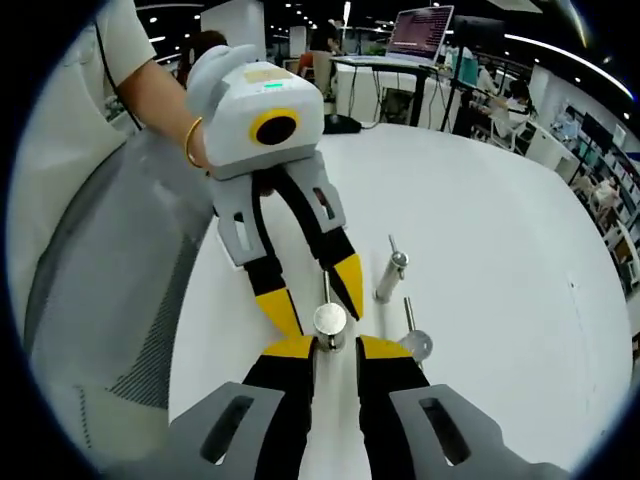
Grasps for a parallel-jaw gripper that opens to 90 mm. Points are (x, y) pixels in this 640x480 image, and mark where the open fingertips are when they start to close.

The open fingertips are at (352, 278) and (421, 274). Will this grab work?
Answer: Yes

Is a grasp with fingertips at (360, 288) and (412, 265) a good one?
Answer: Yes

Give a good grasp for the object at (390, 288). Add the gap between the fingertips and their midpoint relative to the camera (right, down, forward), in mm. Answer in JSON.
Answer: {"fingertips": [[367, 271], [408, 272]], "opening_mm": 35, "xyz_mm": [48, 23, 171]}

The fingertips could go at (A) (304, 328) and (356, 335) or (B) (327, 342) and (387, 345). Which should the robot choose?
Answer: A

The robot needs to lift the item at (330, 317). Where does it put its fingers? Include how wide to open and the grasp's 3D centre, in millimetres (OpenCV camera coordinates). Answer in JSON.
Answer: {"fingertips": [[301, 330], [358, 332]], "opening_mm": 40, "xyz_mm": [0, 61, 138]}

